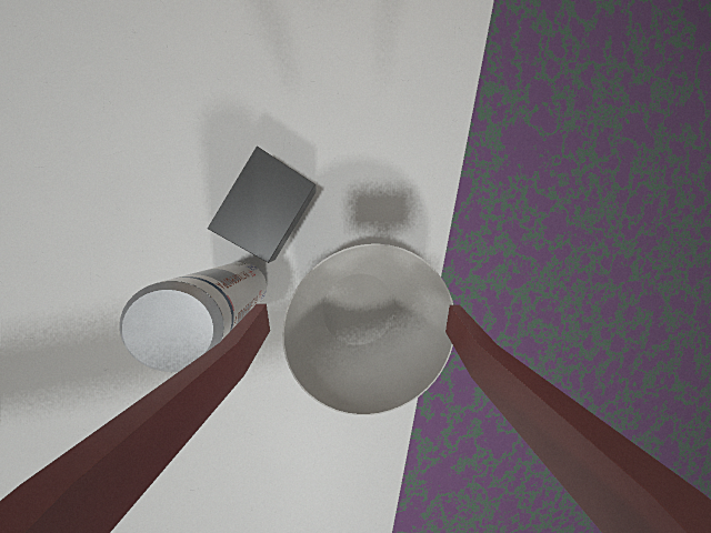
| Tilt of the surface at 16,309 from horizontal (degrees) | 0 |
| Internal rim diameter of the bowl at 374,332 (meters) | 0.152 |
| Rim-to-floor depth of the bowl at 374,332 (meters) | 0.071 |
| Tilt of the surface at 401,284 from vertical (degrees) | 35 |
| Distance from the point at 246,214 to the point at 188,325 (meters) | 0.117 |
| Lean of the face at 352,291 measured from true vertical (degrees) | 90 |
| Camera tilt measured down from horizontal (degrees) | 79 |
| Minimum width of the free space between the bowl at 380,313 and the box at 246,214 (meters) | 0.041 |
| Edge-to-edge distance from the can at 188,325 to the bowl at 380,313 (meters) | 0.029 |
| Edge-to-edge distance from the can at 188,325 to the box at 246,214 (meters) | 0.016 |
